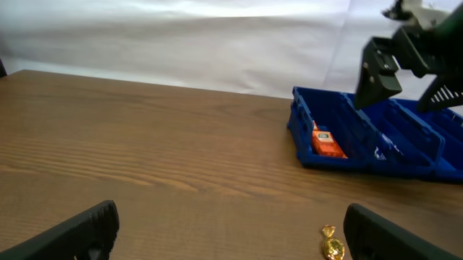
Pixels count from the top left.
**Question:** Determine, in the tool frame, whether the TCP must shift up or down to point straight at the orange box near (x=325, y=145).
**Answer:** down

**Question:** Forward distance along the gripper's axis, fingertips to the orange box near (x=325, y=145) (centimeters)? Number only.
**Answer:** 27.2

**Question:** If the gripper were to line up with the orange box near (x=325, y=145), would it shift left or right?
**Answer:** right

